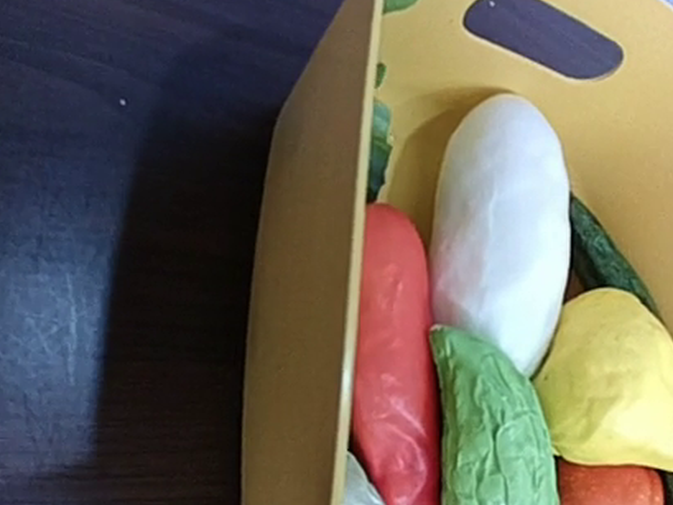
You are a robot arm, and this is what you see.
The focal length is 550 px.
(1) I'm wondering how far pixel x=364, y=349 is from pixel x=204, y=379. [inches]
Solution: 2.3 inches or so.
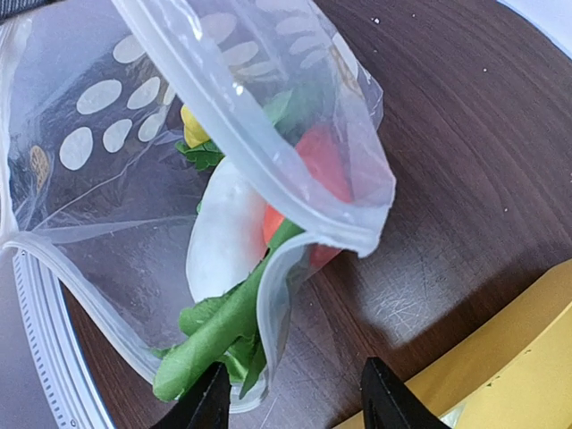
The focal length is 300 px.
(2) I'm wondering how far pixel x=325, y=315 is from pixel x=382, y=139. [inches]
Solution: 6.3 inches or so.
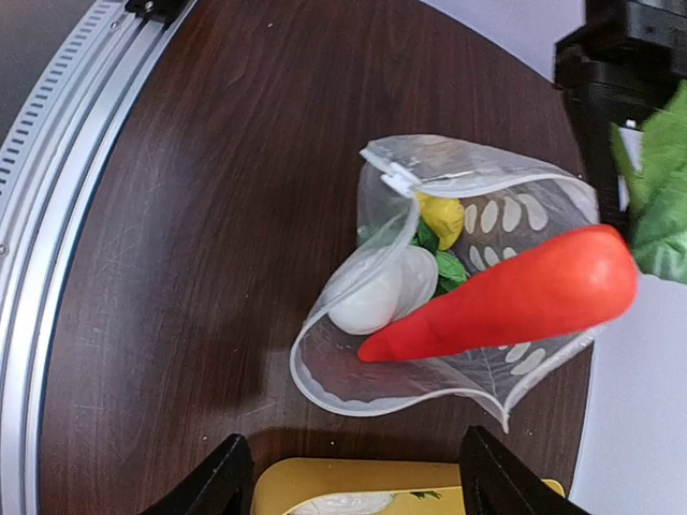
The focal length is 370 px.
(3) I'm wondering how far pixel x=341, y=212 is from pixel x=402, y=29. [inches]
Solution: 12.5 inches or so.
